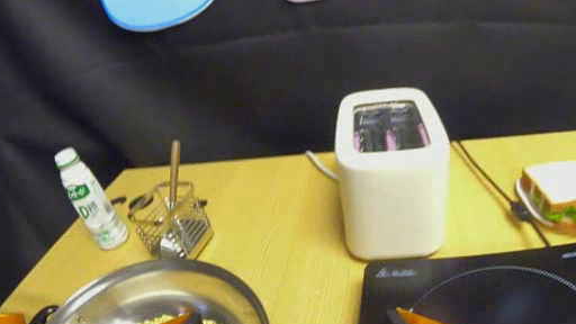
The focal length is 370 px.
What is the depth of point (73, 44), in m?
0.74
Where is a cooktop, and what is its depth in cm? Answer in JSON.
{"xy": [503, 321], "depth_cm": 26.2}
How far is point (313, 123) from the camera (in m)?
0.83
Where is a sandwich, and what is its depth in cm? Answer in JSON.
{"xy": [567, 191], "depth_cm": 39.5}
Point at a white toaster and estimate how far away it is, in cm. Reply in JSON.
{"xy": [393, 173], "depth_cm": 37.6}
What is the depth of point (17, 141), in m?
0.83
